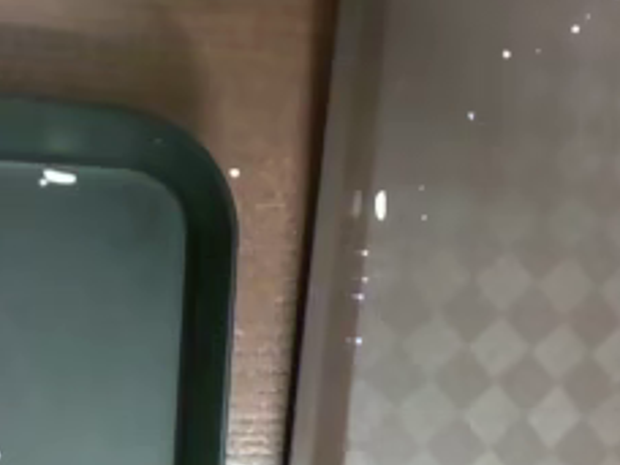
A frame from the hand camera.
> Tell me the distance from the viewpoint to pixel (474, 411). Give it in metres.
~0.230 m
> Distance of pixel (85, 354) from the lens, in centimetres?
~21.9 cm
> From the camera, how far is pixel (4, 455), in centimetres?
~21.7 cm
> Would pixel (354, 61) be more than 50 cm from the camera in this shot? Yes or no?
No
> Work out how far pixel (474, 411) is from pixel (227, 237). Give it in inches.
~3.1 in
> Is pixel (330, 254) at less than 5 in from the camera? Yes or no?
No
